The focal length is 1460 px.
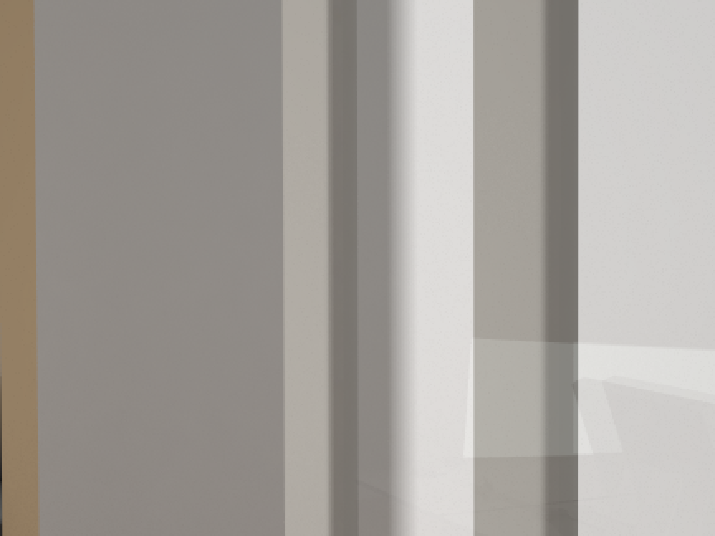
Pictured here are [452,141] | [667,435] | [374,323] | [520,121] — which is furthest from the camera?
[374,323]

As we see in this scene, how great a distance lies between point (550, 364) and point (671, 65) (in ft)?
1.03

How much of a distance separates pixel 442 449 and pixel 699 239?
0.45m

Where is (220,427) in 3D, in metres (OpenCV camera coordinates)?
(-0.25, 0.29, 2.63)

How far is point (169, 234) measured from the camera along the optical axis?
257 centimetres

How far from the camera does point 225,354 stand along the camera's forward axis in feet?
8.63

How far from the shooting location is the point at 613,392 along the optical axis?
4.27 feet

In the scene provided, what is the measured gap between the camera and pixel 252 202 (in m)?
2.64

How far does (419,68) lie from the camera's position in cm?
157

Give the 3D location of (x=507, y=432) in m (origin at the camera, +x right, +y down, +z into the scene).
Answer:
(0.14, 0.16, 1.45)

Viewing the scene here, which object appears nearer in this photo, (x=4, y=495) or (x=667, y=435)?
(x=667, y=435)

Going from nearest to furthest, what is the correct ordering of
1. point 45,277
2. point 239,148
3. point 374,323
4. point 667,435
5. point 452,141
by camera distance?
point 667,435, point 452,141, point 374,323, point 45,277, point 239,148

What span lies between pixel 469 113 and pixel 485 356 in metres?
0.24

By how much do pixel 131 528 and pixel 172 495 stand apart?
9 centimetres

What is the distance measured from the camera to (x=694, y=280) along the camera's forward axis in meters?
1.20

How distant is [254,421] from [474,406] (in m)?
1.22

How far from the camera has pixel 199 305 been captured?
8.53ft

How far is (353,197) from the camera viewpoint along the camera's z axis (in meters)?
1.71

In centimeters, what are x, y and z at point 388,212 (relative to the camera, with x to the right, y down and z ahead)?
(3, -6, 164)

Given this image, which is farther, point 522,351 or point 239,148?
point 239,148

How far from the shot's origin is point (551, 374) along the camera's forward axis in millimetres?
1379

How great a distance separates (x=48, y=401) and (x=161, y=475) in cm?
25

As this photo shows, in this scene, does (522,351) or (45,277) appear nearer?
(522,351)
